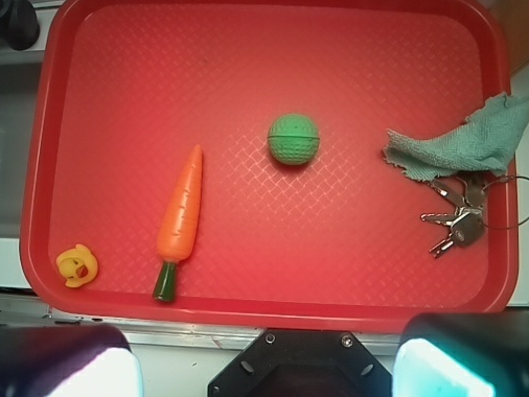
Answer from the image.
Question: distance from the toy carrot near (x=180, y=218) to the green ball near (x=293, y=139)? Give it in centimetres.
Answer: 11.1 centimetres

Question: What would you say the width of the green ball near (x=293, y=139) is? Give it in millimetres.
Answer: 42 millimetres

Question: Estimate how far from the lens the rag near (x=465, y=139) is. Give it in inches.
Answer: 10.9 inches

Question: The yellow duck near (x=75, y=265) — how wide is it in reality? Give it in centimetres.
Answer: 3.2 centimetres

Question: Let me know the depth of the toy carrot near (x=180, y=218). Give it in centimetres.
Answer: 28.1 centimetres

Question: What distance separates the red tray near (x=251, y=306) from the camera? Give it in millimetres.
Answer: 284 millimetres

